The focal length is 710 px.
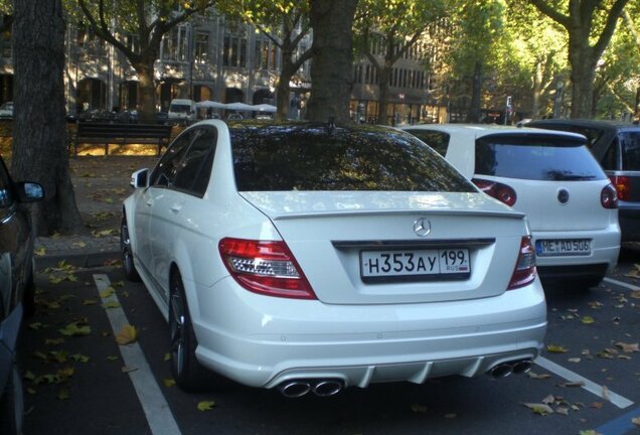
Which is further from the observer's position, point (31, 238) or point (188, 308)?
point (31, 238)

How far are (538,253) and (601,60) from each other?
50.9 meters

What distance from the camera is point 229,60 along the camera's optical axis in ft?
210

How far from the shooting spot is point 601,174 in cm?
654

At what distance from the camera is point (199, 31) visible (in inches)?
2441

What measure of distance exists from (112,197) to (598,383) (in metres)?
9.13

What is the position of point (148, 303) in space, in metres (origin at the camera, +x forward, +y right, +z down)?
(6.18, -1.49, 0.75)

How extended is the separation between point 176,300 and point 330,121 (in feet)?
5.38

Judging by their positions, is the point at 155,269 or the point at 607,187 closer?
the point at 155,269

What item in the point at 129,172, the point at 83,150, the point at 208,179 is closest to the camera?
the point at 208,179

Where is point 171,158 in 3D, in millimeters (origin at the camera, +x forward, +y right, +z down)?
(5449, -1140, -452)

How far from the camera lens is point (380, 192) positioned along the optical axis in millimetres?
3809

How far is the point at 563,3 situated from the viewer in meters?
26.4

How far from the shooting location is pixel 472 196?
13.3 ft

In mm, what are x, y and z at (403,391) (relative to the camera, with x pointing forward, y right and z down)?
(4301, 503, 1053)

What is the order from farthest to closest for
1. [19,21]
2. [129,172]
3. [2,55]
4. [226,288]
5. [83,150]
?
[2,55], [83,150], [129,172], [19,21], [226,288]

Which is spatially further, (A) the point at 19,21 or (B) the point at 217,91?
(B) the point at 217,91

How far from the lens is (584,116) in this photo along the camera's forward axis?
2125 cm

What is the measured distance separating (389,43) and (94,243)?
3687 centimetres

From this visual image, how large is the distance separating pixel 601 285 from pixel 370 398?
4292mm

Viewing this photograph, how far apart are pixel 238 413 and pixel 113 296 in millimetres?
2841

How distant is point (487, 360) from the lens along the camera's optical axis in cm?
355

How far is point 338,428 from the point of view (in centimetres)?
376
